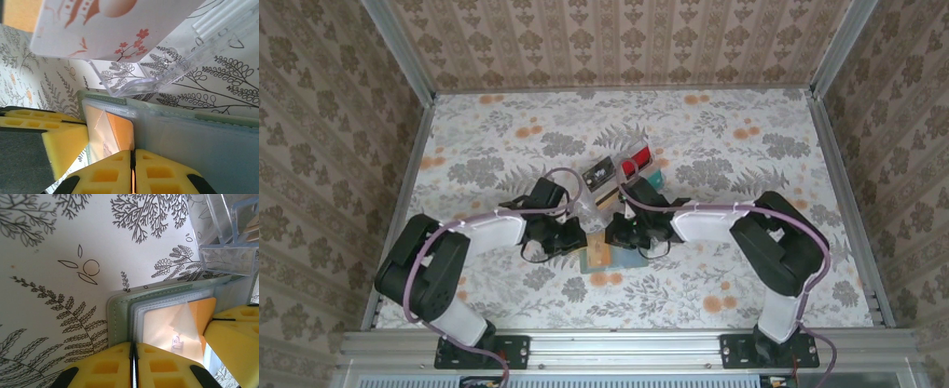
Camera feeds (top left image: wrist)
Q: side-to-side offset of the orange-tan credit card at pixel (x=122, y=131) from fingertips
[centimeters]
A: Left: 0.6 centimeters
Q: Measured only along the gripper's pointing direction, how far away from the fingertips is the orange-tan credit card at pixel (x=122, y=131)? [centimeters]
A: Roughly 1.4 centimeters
Q: What vertical offset, in the gripper frame, lies between the orange-tan credit card at pixel (x=122, y=131) and the gripper's approach axis? [centimeters]
A: Up: 0.8 centimeters
